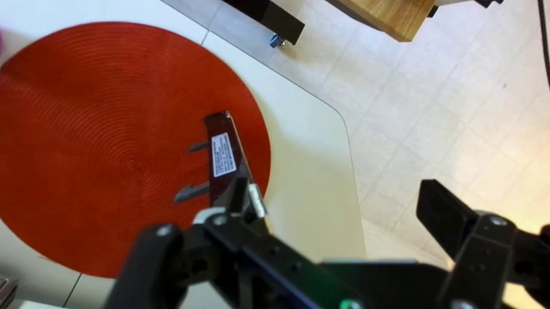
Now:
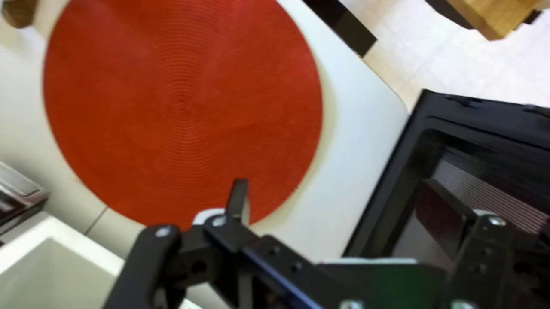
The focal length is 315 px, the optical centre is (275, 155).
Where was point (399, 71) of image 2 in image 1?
[331, 50]
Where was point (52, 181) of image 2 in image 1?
[16, 266]
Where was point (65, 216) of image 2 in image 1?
[39, 294]
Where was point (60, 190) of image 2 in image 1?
[27, 272]
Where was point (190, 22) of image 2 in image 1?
[120, 83]
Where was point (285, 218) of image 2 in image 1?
hidden
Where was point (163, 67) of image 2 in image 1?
[104, 131]
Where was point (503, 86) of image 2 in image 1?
[423, 46]
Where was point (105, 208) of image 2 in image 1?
[79, 275]
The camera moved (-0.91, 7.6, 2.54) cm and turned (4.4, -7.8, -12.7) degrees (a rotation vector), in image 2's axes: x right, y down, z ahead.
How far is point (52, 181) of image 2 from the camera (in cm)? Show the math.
Match in image 1: (16, 266)
Lens distortion: small
With the camera's turn undone = (16, 266) rotated by (-4.4, 7.8, 12.7) degrees = (58, 230)
Parallax in y = 230 − 181 = 49 px
Pixels from centre = 230 − 155 = 75 px
Depth = (focal length × move down − pixels from centre × move ahead) ÷ parallax = (315 × 7.6 − 75 × 2.54) ÷ 49 = (2394 − 190.5) ÷ 49 = 2203.5 ÷ 49 = 45.0 cm
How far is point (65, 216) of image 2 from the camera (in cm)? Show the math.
Match in image 1: (39, 294)
Lens distortion: small
With the camera's turn undone = (39, 294) rotated by (-4.4, 7.8, 12.7) degrees = (69, 261)
Parallax in y = 261 − 216 = 45 px
Pixels from centre = 261 − 155 = 106 px
Depth = (focal length × move down − pixels from centre × move ahead) ÷ parallax = (315 × 7.6 − 106 × 2.54) ÷ 45 = (2394 − 269.24) ÷ 45 = 2124.76 ÷ 45 = 47.2 cm
